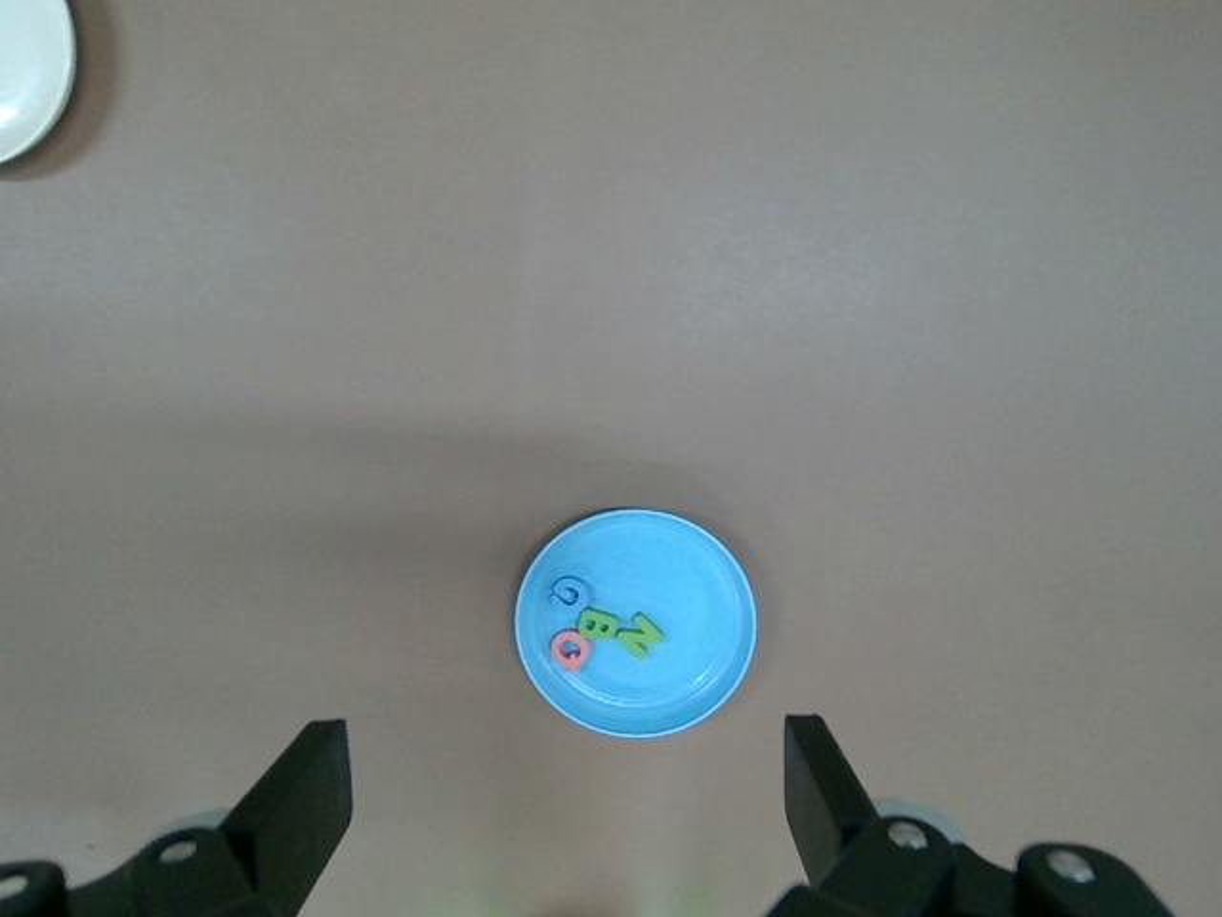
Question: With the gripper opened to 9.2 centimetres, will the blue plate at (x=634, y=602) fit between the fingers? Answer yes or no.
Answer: No

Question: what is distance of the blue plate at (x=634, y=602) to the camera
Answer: 62.2 centimetres

